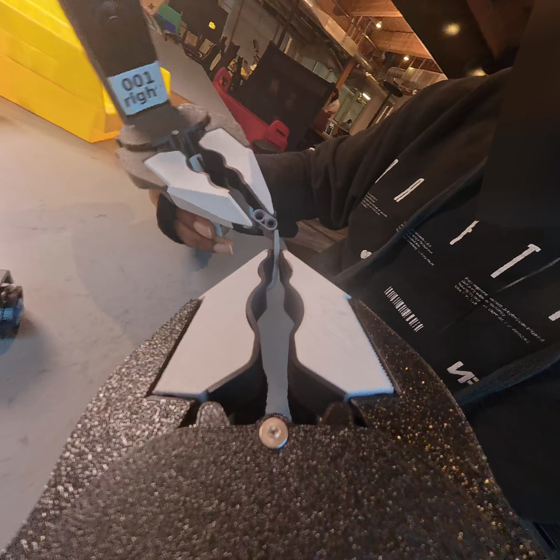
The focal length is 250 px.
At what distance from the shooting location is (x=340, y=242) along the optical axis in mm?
359

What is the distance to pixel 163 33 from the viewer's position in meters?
2.45

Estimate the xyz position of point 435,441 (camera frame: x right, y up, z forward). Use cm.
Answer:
(3.5, -3.6, 5.5)

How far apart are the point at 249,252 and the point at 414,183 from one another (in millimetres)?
220

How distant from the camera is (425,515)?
4.2 centimetres

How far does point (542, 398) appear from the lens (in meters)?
0.16

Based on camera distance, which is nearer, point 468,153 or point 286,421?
point 286,421

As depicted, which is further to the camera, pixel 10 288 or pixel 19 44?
pixel 19 44

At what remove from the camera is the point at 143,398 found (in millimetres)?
62

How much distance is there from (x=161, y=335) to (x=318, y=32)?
6739 mm

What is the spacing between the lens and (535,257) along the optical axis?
17.9 cm

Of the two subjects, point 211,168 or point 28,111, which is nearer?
point 211,168

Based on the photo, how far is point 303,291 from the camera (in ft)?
0.33

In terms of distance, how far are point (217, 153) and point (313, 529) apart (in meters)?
0.19

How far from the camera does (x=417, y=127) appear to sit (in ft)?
0.95

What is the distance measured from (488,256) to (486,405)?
0.11 m

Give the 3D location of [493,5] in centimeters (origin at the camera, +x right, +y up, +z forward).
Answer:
(268.5, 346.7, 305.0)

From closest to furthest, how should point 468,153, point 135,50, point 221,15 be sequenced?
point 135,50
point 468,153
point 221,15

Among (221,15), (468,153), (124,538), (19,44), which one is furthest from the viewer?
(221,15)

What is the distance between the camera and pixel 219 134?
7.32 inches

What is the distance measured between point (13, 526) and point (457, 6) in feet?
17.41

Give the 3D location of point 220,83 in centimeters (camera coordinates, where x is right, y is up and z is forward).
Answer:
(-27.1, 88.8, 109.9)

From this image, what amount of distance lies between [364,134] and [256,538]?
424 mm
